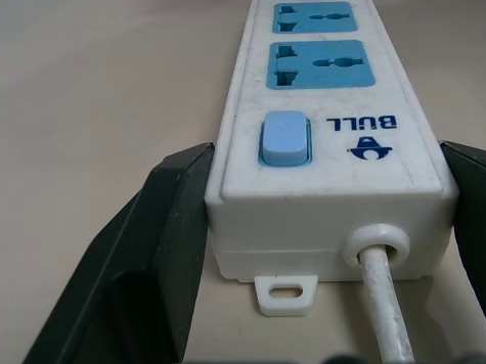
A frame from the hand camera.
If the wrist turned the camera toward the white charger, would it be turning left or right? right
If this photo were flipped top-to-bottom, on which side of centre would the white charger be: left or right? right
